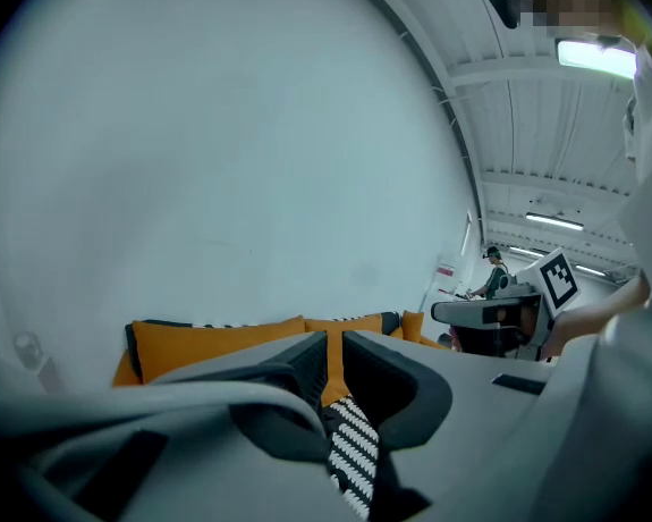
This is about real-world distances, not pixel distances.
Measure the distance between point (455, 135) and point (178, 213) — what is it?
261.5 centimetres

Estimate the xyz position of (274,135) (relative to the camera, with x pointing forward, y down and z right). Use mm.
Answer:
(475, -415, -174)

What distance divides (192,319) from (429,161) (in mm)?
1742

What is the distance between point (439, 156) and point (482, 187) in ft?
6.471

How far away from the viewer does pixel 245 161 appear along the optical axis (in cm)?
45.2

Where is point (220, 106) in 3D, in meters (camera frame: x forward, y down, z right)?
(0.341, -0.445, -0.314)

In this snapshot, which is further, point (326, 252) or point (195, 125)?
point (326, 252)

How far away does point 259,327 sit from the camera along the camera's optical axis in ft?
1.655

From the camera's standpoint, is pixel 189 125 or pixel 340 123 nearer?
pixel 189 125

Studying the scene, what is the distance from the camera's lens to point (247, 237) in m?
0.526

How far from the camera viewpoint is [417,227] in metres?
1.209

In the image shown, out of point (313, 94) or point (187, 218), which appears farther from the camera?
point (313, 94)

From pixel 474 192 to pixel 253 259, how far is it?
12.668 ft

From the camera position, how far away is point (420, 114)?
920mm

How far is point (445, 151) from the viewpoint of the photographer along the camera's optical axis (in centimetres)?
130.7

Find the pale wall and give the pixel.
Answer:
(251, 129)

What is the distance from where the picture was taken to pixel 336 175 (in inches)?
26.24

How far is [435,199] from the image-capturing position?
1.340 m
